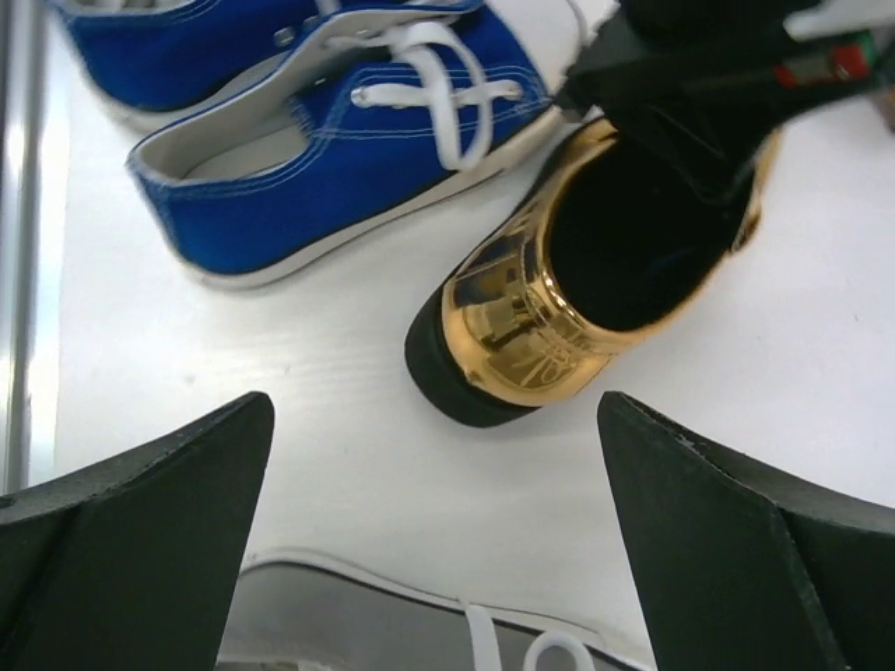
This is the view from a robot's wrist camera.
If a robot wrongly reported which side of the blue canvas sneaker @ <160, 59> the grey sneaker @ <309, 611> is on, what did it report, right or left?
left
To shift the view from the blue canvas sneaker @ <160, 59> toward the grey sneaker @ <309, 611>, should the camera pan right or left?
right
